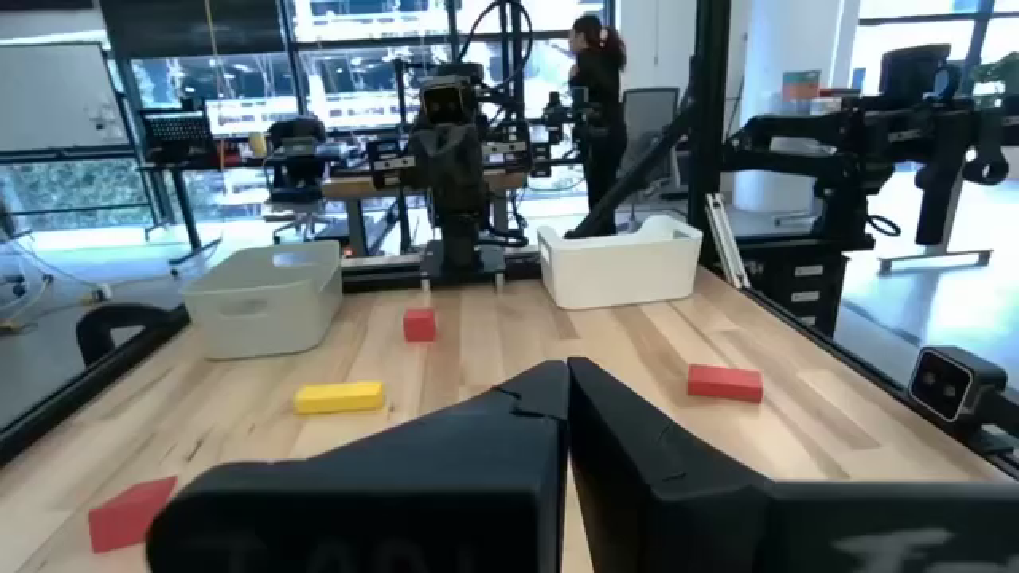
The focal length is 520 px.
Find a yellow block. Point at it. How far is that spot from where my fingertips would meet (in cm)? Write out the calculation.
Where the fingertips would meet: at (562, 381), depth: about 11.0 cm
Yellow block: at (324, 398), depth: about 45.1 cm
Ahead = object depth - fingertip depth = 45.1 - 11.0 = 34.1 cm
Right of the fingertips: about -17.7 cm
Down from the fingertips: about 7.5 cm
Straight-line distance = sqrt(ahead^2 + right^2 + down^2) = sqrt(34.1^2 + (-17.7)^2 + 7.5^2) = 39.1 cm
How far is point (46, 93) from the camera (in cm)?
358.7
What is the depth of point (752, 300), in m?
0.644
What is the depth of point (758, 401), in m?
0.432
